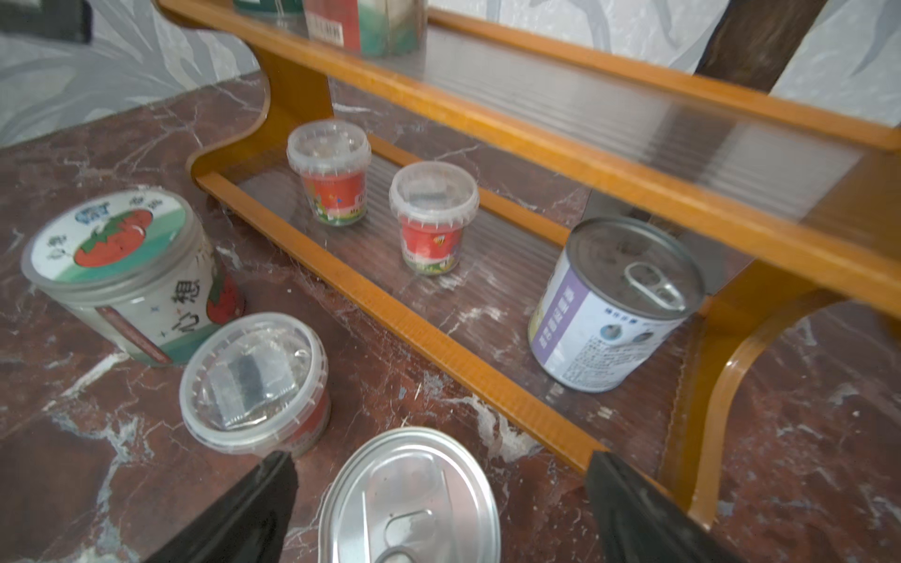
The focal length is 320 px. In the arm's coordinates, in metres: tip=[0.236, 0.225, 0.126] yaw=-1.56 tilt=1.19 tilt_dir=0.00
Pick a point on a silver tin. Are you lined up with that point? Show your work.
Silver tin: pixel (409, 498)
Spot straight below the gripper: (437, 504)
Error right in the image ~ -0.012 m
Error up in the image ~ 0.002 m
Image right, in the arm's axes = (cos(yaw), sin(yaw)) = (cos(-1.56), sin(-1.56)) = (0.011, -1.000)
Image up, in the arm's axes = (-sin(yaw), cos(yaw)) = (1.000, 0.011)
Move = error right * image right + error up * image up = -0.012 * (0.011, -1.000) + 0.002 * (1.000, 0.011) = (0.002, 0.012) m
New position = tip + move = (0.236, 0.225) + (0.002, 0.012) = (0.238, 0.237) m
Distance to move = sqrt(0.002**2 + 0.012**2) = 0.012 m
Lined up (within 0.02 m)? 0.012 < 0.02, so yes
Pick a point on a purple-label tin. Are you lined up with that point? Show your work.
Purple-label tin: pixel (614, 301)
Spot straight below the gripper: (437, 504)
Error right in the image ~ 0.088 m
Error up in the image ~ 0.078 m
Image right, in the arm's axes = (cos(yaw), sin(yaw)) = (cos(-1.56), sin(-1.56)) = (0.011, -1.000)
Image up, in the arm's axes = (-sin(yaw), cos(yaw)) = (1.000, 0.011)
Move = error right * image right + error up * image up = 0.088 * (0.011, -1.000) + 0.078 * (1.000, 0.011) = (0.079, -0.087) m
New position = tip + move = (0.236, 0.225) + (0.079, -0.087) = (0.315, 0.138) m
Distance to move = sqrt(0.079**2 + (-0.087)**2) = 0.118 m
Lined up (within 0.02 m)? 0.118 >= 0.02, so no
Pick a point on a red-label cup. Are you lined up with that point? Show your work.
Red-label cup: pixel (327, 175)
Spot straight below the gripper: (437, 504)
Error right in the image ~ -0.094 m
Error up in the image ~ 0.208 m
Image right, in the arm's axes = (cos(yaw), sin(yaw)) = (cos(-1.56), sin(-1.56)) = (0.011, -1.000)
Image up, in the arm's axes = (-sin(yaw), cos(yaw)) = (1.000, 0.011)
Move = error right * image right + error up * image up = -0.094 * (0.011, -1.000) + 0.208 * (1.000, 0.011) = (0.207, 0.096) m
New position = tip + move = (0.236, 0.225) + (0.207, 0.096) = (0.443, 0.321) m
Distance to move = sqrt(0.207**2 + 0.096**2) = 0.228 m
Lined up (within 0.02 m)? 0.228 >= 0.02, so no
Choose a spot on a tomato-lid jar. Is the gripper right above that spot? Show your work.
Tomato-lid jar: pixel (122, 272)
Spot straight below the gripper: (437, 504)
Error right in the image ~ -0.175 m
Error up in the image ~ 0.092 m
Image right, in the arm's axes = (cos(yaw), sin(yaw)) = (cos(-1.56), sin(-1.56)) = (0.011, -1.000)
Image up, in the arm's axes = (-sin(yaw), cos(yaw)) = (1.000, 0.011)
Move = error right * image right + error up * image up = -0.175 * (0.011, -1.000) + 0.092 * (1.000, 0.011) = (0.090, 0.176) m
New position = tip + move = (0.236, 0.225) + (0.090, 0.176) = (0.326, 0.401) m
Distance to move = sqrt(0.090**2 + 0.176**2) = 0.198 m
Lined up (within 0.02 m)? 0.198 >= 0.02, so no
